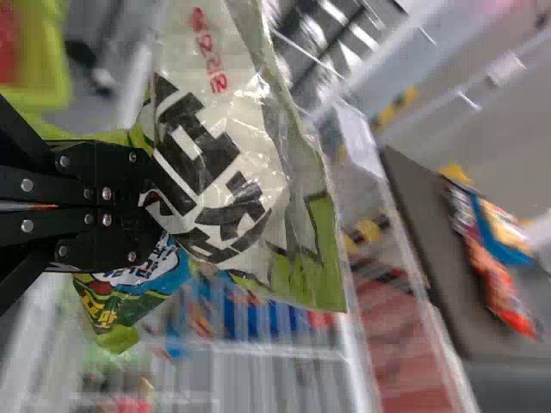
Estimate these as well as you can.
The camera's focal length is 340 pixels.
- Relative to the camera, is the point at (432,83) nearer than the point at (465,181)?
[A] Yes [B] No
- B
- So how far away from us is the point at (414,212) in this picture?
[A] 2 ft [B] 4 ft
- B
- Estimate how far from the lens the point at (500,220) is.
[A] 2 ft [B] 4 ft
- B
